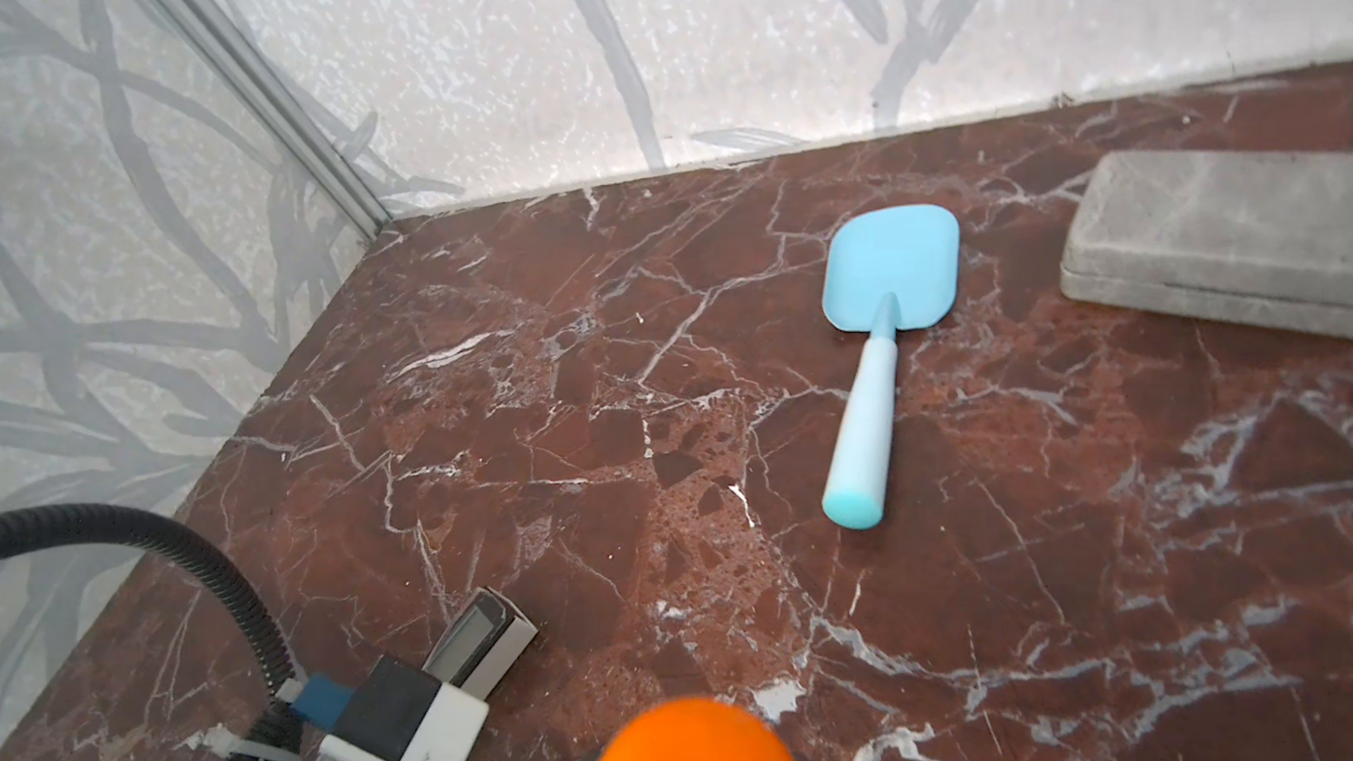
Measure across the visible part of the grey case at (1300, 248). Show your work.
Physical size: about 7.4 cm
Edges: (1300, 331), (1302, 152)
Size in pixels = sqrt((1302 - 1300)^2 + (331 - 152)^2) = 179 px
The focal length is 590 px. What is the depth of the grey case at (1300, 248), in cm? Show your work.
Depth = focal length * physical size / size in pixels = 590 * 7.4 / 179 = 24.4 cm
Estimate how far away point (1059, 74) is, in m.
0.394
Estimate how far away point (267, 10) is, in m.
0.542
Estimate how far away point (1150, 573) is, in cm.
22.4
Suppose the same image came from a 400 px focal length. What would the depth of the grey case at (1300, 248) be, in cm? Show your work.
Depth = focal length * physical size / size in pixels = 400 * 7.4 / 179 = 16.5 cm
